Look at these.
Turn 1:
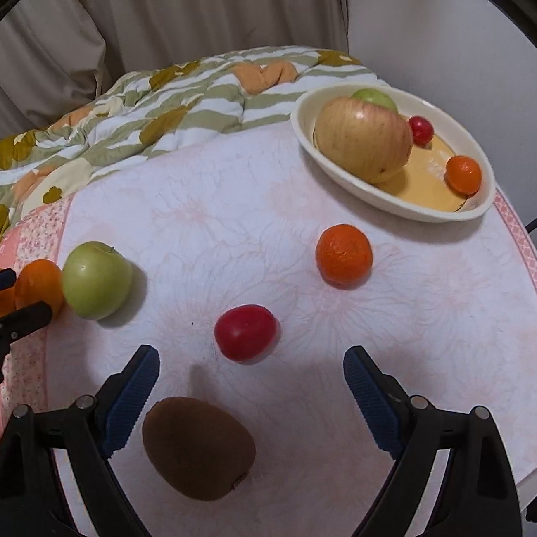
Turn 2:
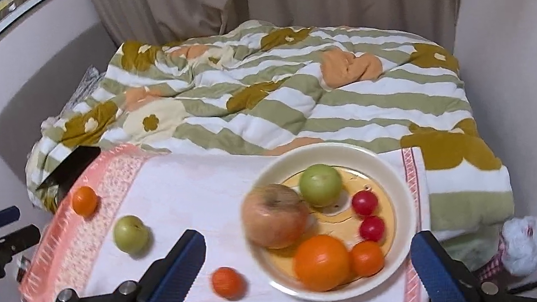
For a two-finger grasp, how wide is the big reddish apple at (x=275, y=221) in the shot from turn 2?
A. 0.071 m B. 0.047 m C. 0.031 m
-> A
